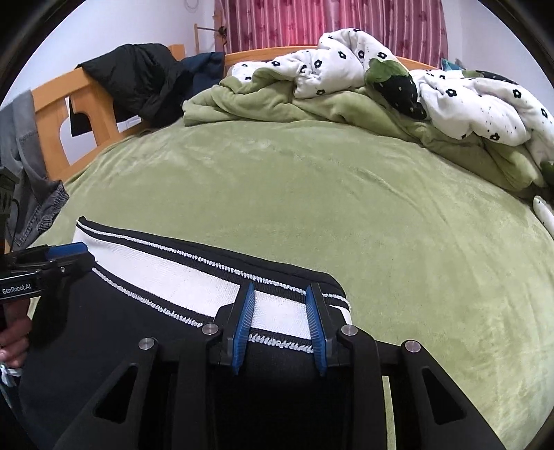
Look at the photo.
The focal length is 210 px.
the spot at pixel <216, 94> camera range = 554 mm
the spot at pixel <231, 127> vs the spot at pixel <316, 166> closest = The spot at pixel <316, 166>
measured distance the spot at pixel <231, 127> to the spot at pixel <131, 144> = 405 mm
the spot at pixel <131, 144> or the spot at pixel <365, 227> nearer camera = The spot at pixel <365, 227>
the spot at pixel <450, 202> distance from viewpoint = 247 mm
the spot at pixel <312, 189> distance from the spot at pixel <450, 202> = 220 mm
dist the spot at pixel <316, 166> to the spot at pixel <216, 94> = 494 mm
